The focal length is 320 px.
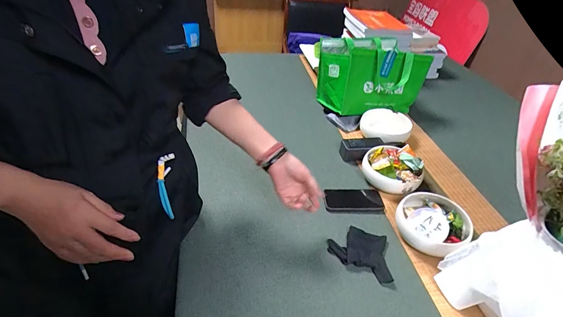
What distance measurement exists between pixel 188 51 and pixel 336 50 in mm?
744

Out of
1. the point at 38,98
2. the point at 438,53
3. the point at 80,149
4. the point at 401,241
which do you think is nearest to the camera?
the point at 38,98

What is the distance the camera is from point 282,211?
777mm

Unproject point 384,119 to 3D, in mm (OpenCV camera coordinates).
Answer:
(339, -127, 1050)

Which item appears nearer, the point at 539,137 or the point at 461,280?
the point at 539,137

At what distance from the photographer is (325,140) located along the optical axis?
1044mm

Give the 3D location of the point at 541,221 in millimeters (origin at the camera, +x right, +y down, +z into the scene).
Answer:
(412, 99, 507)

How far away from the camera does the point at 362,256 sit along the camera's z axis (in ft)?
2.213

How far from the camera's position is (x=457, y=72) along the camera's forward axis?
1414mm

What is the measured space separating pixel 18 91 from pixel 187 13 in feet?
0.787

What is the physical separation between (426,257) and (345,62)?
0.628 metres

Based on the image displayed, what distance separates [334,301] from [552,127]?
1.533 feet

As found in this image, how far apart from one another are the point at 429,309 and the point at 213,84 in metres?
0.605

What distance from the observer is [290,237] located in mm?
718

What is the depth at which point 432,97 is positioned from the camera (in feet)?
4.475

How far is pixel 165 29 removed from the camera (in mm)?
443

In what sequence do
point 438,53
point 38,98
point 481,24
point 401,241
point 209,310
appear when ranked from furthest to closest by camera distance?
point 481,24 > point 438,53 > point 401,241 > point 209,310 > point 38,98

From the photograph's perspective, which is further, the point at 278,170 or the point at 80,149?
the point at 278,170

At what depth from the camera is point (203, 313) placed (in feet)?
1.880

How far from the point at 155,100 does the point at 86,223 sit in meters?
0.199

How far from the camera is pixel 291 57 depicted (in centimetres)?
148.3

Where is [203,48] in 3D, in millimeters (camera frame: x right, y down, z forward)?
(-134, -188, 548)

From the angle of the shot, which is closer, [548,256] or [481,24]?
[548,256]
